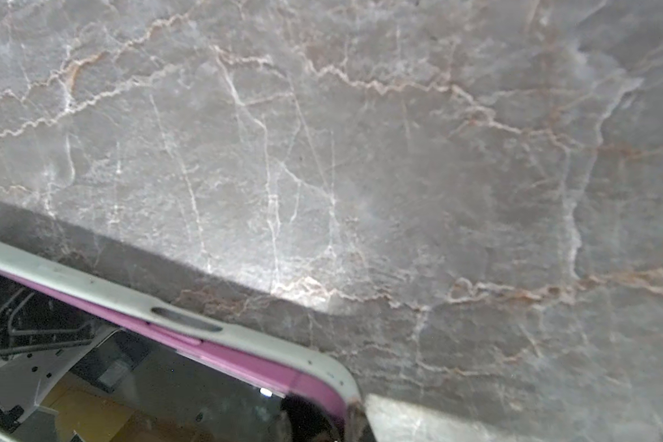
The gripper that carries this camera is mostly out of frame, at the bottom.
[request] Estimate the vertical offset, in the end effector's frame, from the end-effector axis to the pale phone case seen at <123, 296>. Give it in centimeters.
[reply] It's 1.6 centimetres up.
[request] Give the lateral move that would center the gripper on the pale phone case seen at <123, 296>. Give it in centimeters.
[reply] 5.6 centimetres to the left to line up with the pale phone case seen at <123, 296>.
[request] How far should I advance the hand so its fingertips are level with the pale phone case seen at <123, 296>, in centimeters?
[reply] Roughly 3.1 centimetres ahead of the tips.
